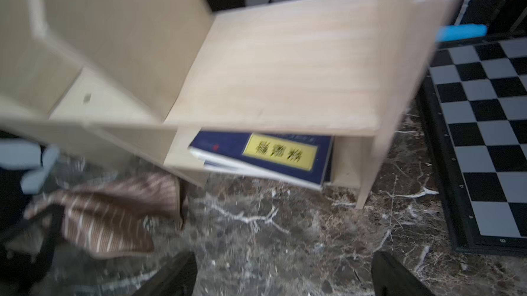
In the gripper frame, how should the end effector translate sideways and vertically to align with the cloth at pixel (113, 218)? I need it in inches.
10.0 inches to the left, then 5.4 inches down.

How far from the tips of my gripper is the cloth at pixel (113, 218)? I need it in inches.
About 13.0 inches.

